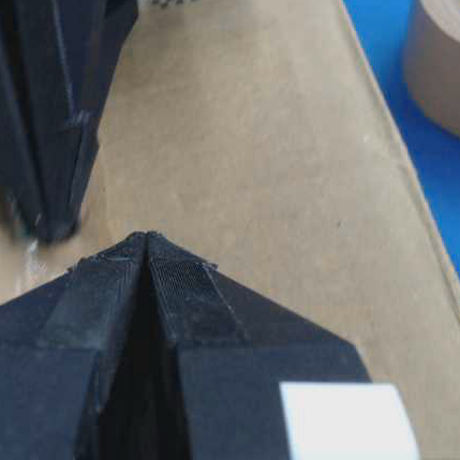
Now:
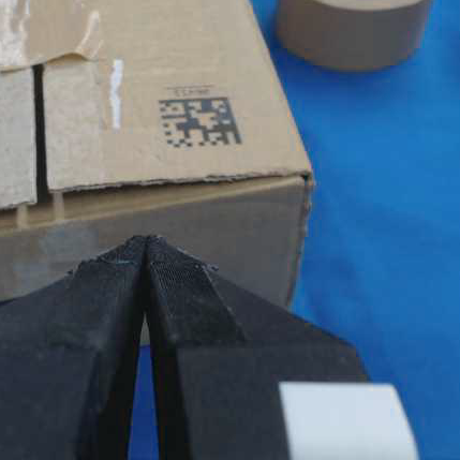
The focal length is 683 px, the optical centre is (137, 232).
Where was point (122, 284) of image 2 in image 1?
on the gripper
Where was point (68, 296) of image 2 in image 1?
on the gripper
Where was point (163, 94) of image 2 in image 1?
out of view
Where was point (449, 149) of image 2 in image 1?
out of view
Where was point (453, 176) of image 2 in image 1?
out of view
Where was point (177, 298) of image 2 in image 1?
on the gripper
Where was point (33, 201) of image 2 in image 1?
out of view
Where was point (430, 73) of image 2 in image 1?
out of view
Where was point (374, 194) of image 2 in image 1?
out of view
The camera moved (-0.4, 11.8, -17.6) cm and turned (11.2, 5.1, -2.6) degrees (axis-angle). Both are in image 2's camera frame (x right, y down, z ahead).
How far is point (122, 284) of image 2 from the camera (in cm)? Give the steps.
In image 1: it moves with the camera, so can't triangulate
Depth by eye ≈ 10.8 cm
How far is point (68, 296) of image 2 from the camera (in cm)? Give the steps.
In image 1: it moves with the camera, so can't triangulate
Depth by eye ≈ 9.9 cm
